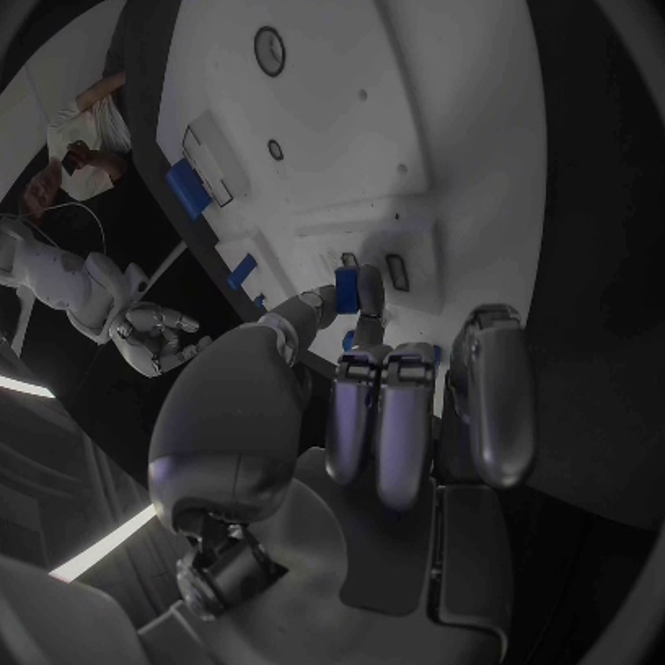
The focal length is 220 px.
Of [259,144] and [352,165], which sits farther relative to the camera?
[259,144]

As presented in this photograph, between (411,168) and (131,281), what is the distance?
1.482 ft

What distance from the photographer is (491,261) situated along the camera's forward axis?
0.093 m

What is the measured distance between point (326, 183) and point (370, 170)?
0.032m

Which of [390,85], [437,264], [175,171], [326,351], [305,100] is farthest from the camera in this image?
[326,351]

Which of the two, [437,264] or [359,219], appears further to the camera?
[359,219]

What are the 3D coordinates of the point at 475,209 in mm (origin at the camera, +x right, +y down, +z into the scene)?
(65, -44, 83)

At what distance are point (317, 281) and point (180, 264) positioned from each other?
138.8 cm

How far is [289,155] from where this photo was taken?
117mm

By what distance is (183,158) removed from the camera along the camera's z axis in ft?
0.643

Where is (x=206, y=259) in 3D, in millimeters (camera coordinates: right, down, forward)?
(-354, -163, 549)

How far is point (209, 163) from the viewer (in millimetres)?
156

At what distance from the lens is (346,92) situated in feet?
0.240

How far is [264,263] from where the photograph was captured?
0.780 feet

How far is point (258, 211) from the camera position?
0.198 meters

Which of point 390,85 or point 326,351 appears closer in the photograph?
point 390,85

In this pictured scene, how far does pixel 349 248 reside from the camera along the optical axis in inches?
5.69

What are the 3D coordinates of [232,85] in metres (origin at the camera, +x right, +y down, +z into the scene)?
(-0.064, -0.129, 0.100)

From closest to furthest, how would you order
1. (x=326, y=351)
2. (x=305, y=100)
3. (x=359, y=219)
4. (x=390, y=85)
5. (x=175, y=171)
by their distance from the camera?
(x=390, y=85) < (x=305, y=100) < (x=359, y=219) < (x=175, y=171) < (x=326, y=351)

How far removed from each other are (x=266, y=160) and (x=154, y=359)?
1.127 ft

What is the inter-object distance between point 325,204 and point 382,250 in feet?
0.139

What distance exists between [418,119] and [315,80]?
0.158 ft

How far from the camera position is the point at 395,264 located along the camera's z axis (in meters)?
0.128
